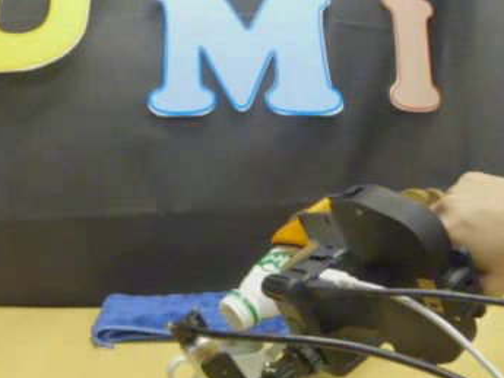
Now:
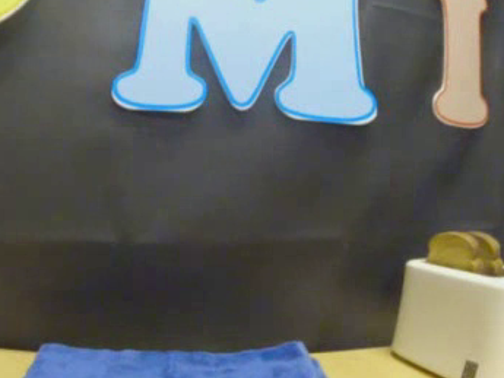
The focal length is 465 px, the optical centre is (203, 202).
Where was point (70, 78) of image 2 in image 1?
[116, 94]
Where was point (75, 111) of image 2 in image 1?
[121, 119]
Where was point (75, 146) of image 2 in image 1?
[125, 145]
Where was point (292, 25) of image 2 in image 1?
[274, 45]
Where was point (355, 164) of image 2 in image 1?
[332, 144]
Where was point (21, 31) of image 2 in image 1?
[74, 61]
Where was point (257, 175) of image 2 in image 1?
[259, 158]
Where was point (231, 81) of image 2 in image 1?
[232, 90]
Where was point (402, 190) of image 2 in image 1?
[371, 162]
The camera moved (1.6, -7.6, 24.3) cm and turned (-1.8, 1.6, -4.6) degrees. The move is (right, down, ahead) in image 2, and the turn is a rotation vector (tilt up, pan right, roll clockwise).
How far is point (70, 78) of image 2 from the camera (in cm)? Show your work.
In image 1: (116, 94)
Lens distortion: too large to triangulate
Depth: about 62.1 cm
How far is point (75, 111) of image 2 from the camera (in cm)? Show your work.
In image 1: (121, 119)
Lens distortion: too large to triangulate
Depth: about 62.3 cm
